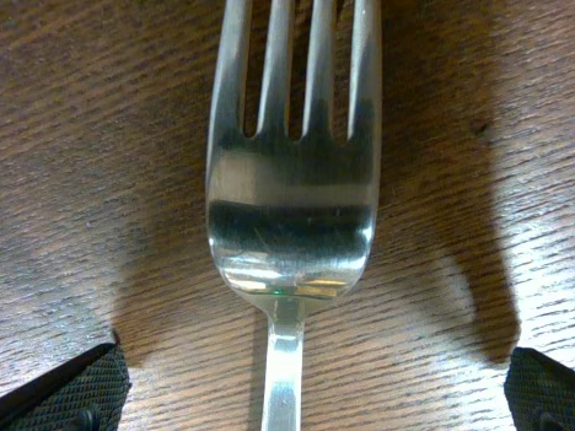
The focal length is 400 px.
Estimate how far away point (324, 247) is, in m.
0.068
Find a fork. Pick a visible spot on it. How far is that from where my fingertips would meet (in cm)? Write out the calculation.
Where the fingertips would meet: at (312, 365), depth: about 9.5 cm
Fork: at (290, 188), depth: about 6.5 cm
Forward = object depth - fingertip depth = 6.5 - 9.5 = -3.0 cm
Right of the fingertips: about -0.4 cm
Down from the fingertips: about -4.0 cm
Total distance = sqrt(forward^2 + right^2 + down^2) = sqrt((-3.0)^2 + (-0.4)^2 + (-4.0)^2) = 5.0 cm
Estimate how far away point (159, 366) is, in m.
0.099
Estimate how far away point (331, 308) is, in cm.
9.0
